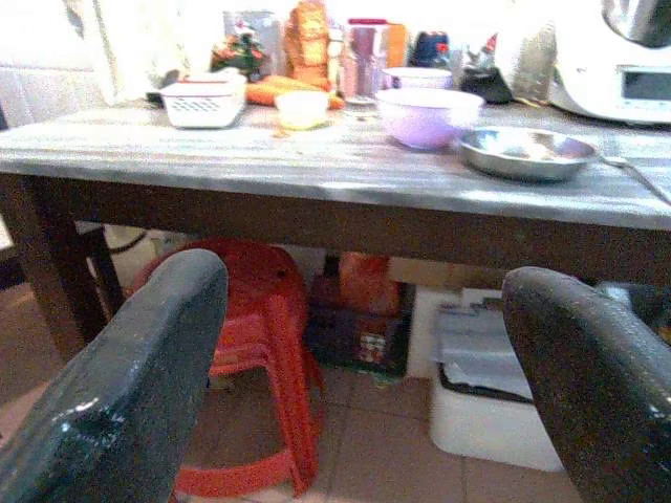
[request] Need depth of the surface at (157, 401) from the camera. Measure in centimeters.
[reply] 6.3 cm
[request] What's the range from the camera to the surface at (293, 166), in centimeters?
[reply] 51.7 cm
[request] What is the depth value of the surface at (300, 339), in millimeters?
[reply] 750 mm
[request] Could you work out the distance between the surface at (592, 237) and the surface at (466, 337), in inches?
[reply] 20.0 in
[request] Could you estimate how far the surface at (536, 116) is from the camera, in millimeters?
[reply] 787 mm
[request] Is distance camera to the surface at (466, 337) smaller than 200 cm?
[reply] yes
